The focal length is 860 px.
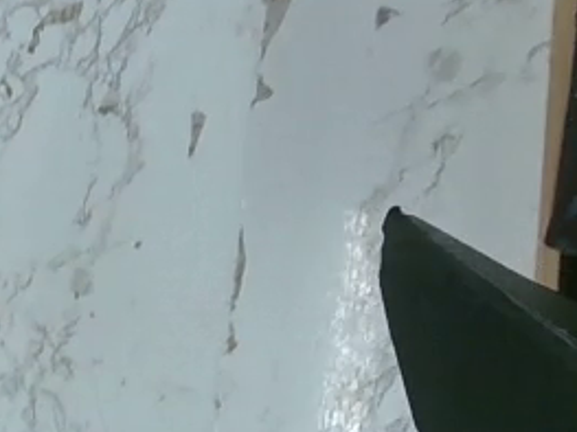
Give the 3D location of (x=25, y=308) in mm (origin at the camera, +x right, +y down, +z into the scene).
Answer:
(-131, 46, 421)

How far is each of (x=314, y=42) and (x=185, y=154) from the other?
7.7cm

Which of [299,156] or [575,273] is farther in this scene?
[299,156]

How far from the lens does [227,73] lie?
1.246 feet

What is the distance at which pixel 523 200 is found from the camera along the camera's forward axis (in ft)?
1.084

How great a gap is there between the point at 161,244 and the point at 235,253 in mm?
38

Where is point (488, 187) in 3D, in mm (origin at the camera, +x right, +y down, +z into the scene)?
(73, -12, 335)

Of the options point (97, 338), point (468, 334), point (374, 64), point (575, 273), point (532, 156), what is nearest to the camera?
point (468, 334)

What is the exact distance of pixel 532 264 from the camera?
0.329 meters

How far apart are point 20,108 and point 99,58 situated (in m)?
0.055

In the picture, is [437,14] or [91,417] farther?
[91,417]

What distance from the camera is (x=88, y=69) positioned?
41.0cm

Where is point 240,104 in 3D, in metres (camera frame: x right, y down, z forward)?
(-0.022, -0.049, 0.377)

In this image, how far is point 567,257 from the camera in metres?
0.276

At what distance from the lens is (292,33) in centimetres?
36.7

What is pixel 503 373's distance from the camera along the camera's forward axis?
0.349 feet

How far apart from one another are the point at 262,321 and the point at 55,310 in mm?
110

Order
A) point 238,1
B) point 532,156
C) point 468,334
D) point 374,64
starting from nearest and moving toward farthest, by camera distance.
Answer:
point 468,334, point 532,156, point 374,64, point 238,1

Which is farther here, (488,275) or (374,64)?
(374,64)

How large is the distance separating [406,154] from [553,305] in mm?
242

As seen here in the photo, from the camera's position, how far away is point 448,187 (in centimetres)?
34.1

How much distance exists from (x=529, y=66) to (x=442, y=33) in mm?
35

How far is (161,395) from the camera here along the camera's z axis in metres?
0.389
